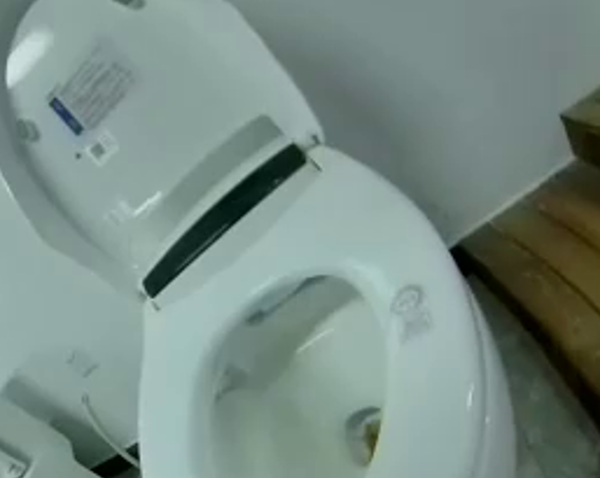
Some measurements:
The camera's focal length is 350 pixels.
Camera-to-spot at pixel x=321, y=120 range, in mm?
652
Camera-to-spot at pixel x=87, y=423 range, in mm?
873
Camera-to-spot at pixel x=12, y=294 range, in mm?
677
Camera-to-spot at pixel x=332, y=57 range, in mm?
619
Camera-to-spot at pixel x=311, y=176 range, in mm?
464
